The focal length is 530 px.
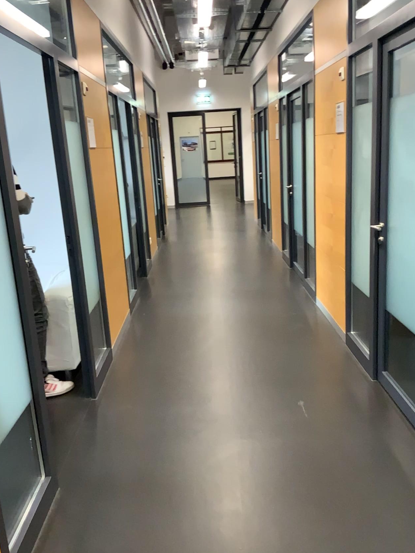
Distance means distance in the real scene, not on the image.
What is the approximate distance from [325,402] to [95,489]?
56.0 inches

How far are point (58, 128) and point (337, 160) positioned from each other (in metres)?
2.12

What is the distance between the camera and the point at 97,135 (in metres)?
3.63

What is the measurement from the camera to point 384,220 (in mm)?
3151

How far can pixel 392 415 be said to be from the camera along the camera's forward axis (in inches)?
117

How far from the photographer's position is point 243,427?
2.93m

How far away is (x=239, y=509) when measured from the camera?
2.29m

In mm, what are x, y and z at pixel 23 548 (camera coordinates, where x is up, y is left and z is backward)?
(-1051, 709, -2059)

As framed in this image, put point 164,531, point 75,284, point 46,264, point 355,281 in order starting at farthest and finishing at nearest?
point 46,264 → point 355,281 → point 75,284 → point 164,531

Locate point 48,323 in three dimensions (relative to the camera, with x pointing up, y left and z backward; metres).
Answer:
(-0.31, 1.04, -3.46)

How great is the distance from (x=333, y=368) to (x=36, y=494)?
2095 mm

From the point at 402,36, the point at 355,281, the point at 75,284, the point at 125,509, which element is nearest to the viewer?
the point at 125,509

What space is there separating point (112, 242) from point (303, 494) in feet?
8.28

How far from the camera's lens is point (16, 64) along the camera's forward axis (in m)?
3.93

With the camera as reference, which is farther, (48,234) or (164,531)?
(48,234)

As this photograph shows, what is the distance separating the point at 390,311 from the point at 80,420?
2.04m

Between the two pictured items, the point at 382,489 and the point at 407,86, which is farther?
the point at 407,86

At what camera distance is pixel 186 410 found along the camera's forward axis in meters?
3.16

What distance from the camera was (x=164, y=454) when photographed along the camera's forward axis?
8.94ft

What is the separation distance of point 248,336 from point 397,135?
202 cm

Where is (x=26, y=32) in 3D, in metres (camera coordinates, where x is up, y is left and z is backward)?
(1.03, 0.76, -2.21)

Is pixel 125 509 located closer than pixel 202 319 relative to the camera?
Yes

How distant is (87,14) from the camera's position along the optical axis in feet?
11.8
